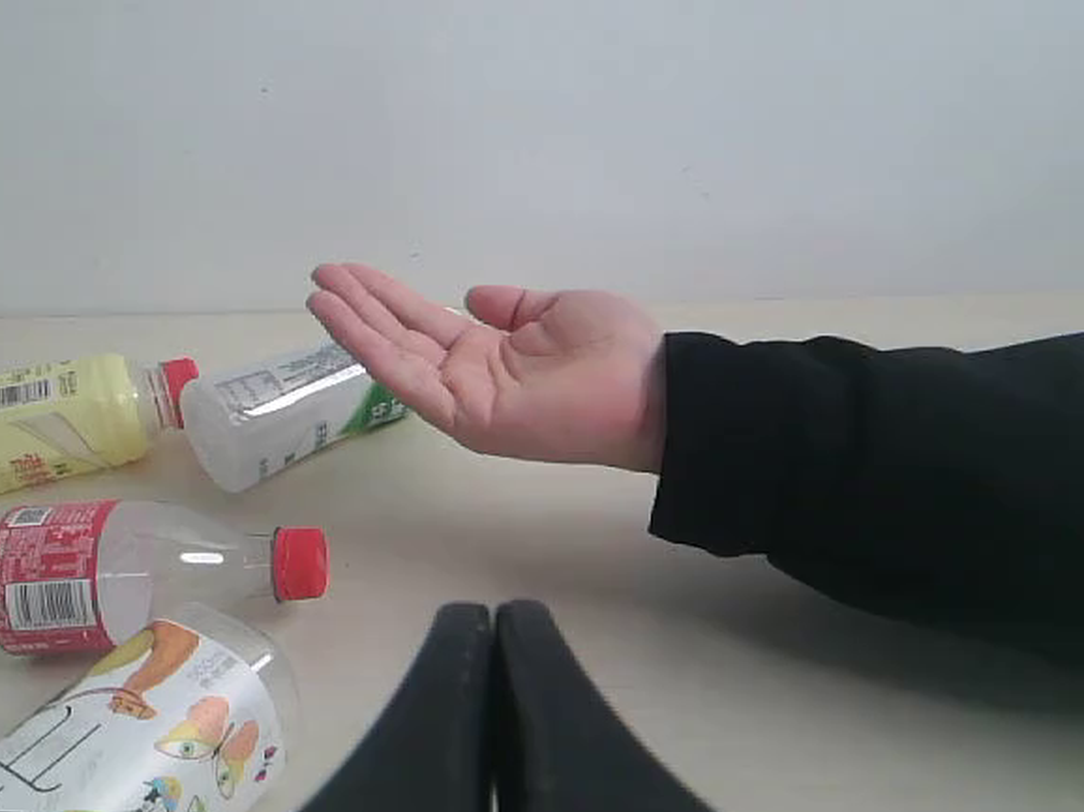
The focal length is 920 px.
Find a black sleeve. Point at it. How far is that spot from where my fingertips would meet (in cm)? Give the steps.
Where the fingertips would meet: at (492, 674), depth ~ 12.0 cm
Black sleeve: at (766, 447), depth ~ 31.6 cm
Ahead = object depth - fingertip depth = 31.6 - 12.0 = 19.6 cm
Right of the fingertips ~ 9.6 cm
Down from the fingertips ~ -2.3 cm
Total distance = sqrt(ahead**2 + right**2 + down**2) = sqrt(19.6**2 + 9.6**2 + (-2.3)**2) = 21.9 cm
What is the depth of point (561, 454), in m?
0.348
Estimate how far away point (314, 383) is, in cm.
50.1
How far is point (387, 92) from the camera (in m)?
0.629
